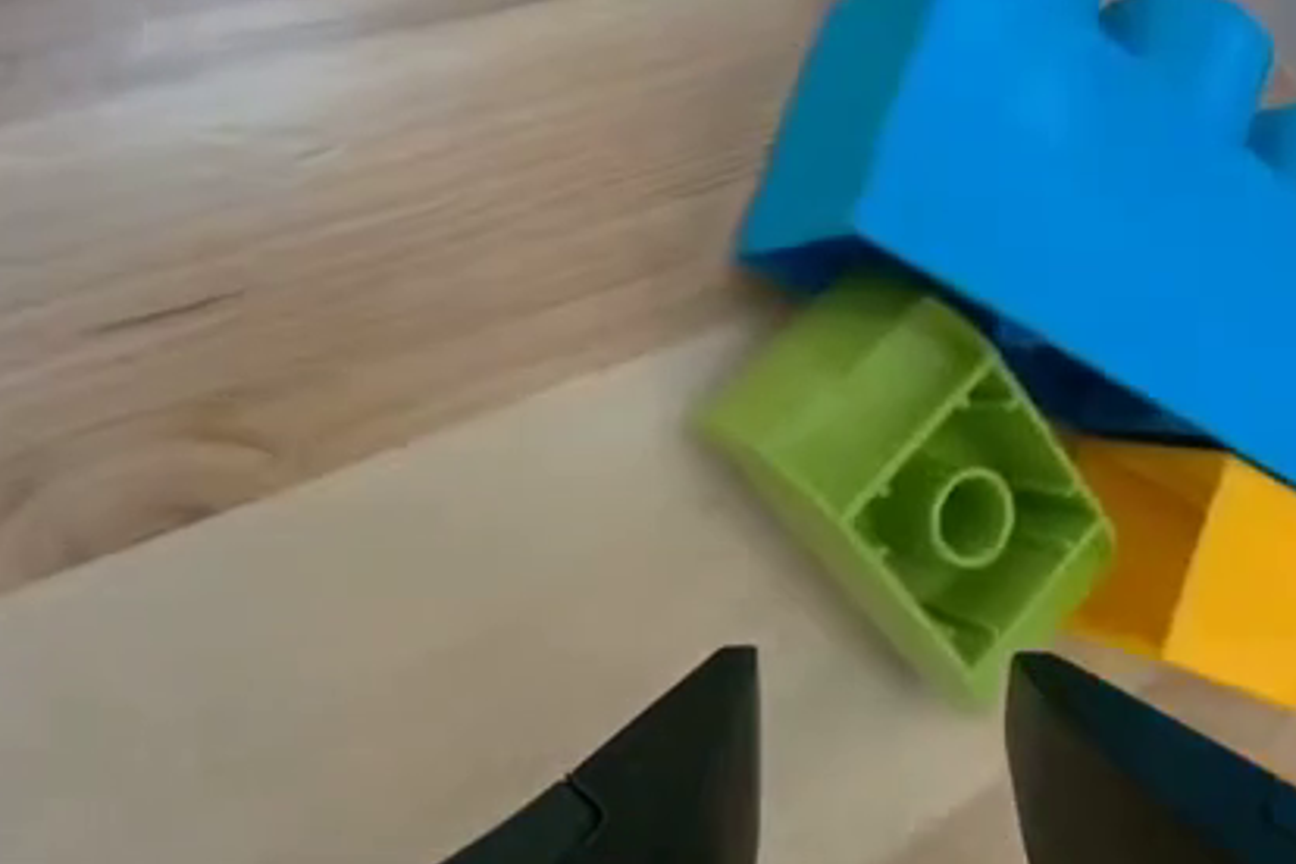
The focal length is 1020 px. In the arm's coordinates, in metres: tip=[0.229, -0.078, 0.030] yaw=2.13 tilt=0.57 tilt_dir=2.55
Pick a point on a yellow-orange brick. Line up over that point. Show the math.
Yellow-orange brick: at (1238, 590)
Spot straight below the gripper: (725, 620)
Error right in the image ≈ 0.066 m
Error up in the image ≈ 0.004 m
Image right, in the arm's axes = (cos(yaw), sin(yaw)) = (cos(2.13), sin(2.13)) = (-0.531, 0.848)
Image up, in the arm's axes = (-sin(yaw), cos(yaw)) = (-0.848, -0.531)
Move = error right * image right + error up * image up = 0.066 * (-0.531, 0.848) + 0.004 * (-0.848, -0.531) = (-0.038, 0.054) m
Goal = tip + move = (0.229, -0.078) + (-0.038, 0.054) = (0.191, -0.024) m
Distance to move = sqrt((-0.038)^2 + 0.054^2) = 0.066 m
Lined up before moving (within 0.02 m)? 0.066 >= 0.02, so no
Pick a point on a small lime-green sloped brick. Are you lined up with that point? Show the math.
Small lime-green sloped brick: at (925, 514)
Spot straight below the gripper: (725, 620)
Error right in the image ≈ 0.016 m
Error up in the image ≈ 0.017 m
Image right, in the arm's axes = (cos(yaw), sin(yaw)) = (cos(2.13), sin(2.13)) = (-0.531, 0.848)
Image up, in the arm's axes = (-sin(yaw), cos(yaw)) = (-0.848, -0.531)
Move = error right * image right + error up * image up = 0.016 * (-0.531, 0.848) + 0.017 * (-0.848, -0.531) = (-0.023, 0.005) m
Goal = tip + move = (0.229, -0.078) + (-0.023, 0.005) = (0.206, -0.073) m
Distance to move = sqrt((-0.023)^2 + 0.005^2) = 0.024 m
Lined up (within 0.02 m)? 0.024 >= 0.02, so no
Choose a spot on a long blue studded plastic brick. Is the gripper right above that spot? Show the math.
Long blue studded plastic brick: at (1144, 226)
Spot straight below the gripper: (725, 620)
Error right in the image ≈ 0.045 m
Error up in the image ≈ 0.055 m
Image right, in the arm's axes = (cos(yaw), sin(yaw)) = (cos(2.13), sin(2.13)) = (-0.531, 0.848)
Image up, in the arm's axes = (-sin(yaw), cos(yaw)) = (-0.848, -0.531)
Move = error right * image right + error up * image up = 0.045 * (-0.531, 0.848) + 0.055 * (-0.848, -0.531) = (-0.071, 0.009) m
Goal = tip + move = (0.229, -0.078) + (-0.071, 0.009) = (0.158, -0.069) m
Distance to move = sqrt((-0.071)^2 + 0.009^2) = 0.072 m
Lined up (within 0.02 m)? 0.072 >= 0.02, so no
